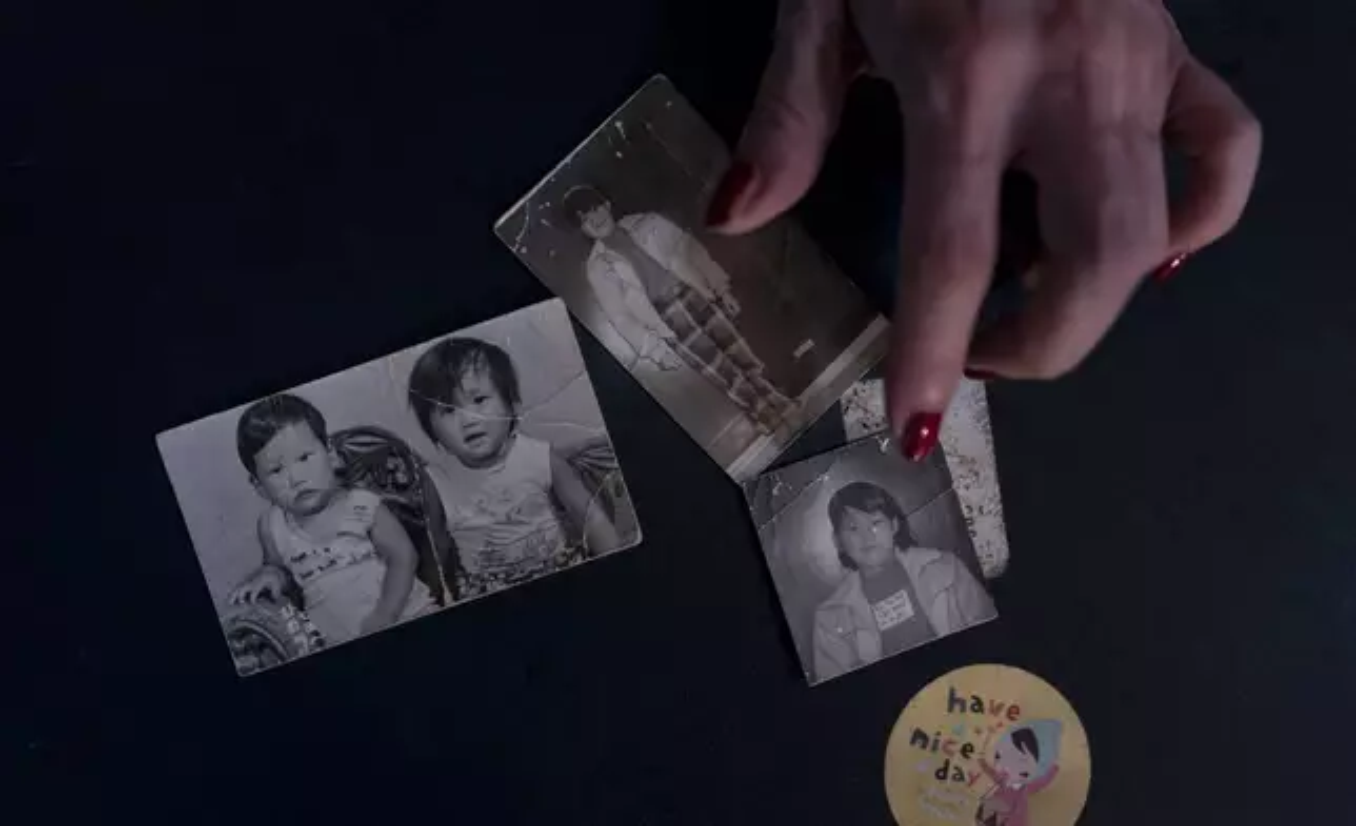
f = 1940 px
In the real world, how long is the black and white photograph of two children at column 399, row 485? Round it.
~0.11m.

